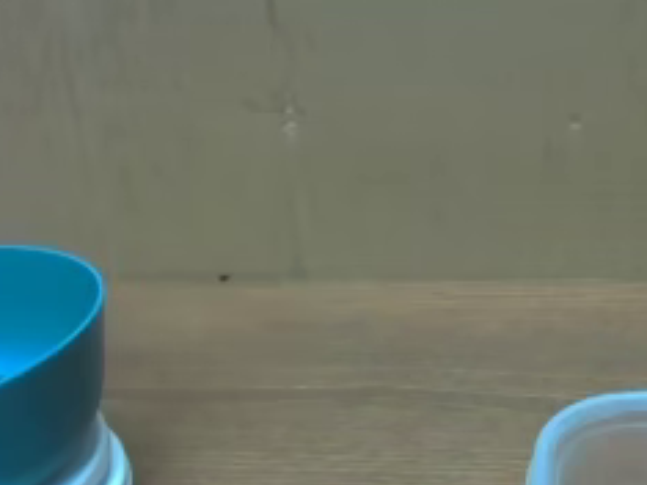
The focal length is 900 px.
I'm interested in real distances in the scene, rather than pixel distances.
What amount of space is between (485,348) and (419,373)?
1.83 inches

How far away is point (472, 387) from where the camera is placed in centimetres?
49.2

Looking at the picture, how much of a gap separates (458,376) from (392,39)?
0.222m

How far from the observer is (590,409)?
0.323 m

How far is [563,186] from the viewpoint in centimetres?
58.8

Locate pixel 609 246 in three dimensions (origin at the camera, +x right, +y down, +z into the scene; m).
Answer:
(0.198, 0.002, 0.595)

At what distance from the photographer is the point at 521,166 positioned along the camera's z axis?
1.939 ft

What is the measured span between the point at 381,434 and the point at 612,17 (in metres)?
0.293

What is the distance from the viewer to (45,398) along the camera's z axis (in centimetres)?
35.5

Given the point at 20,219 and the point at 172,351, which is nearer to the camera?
the point at 172,351

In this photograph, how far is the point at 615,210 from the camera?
23.03 inches

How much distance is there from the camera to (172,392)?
1.725 ft

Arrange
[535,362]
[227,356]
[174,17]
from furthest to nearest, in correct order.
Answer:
1. [174,17]
2. [227,356]
3. [535,362]

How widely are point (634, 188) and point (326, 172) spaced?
0.691ft

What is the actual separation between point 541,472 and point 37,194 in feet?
1.630

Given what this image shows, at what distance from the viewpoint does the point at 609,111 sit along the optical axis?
1.845ft

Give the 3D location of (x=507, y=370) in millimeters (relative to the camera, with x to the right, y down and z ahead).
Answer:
(107, 74, 504)

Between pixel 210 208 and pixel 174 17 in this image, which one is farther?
pixel 210 208

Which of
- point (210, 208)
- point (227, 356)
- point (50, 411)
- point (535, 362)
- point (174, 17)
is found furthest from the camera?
point (210, 208)

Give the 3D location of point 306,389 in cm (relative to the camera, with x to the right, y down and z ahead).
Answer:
(-0.7, 8.3, 51.1)

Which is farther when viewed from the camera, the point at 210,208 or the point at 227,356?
the point at 210,208

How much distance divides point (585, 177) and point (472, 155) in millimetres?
77

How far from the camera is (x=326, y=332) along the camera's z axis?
57.6 cm
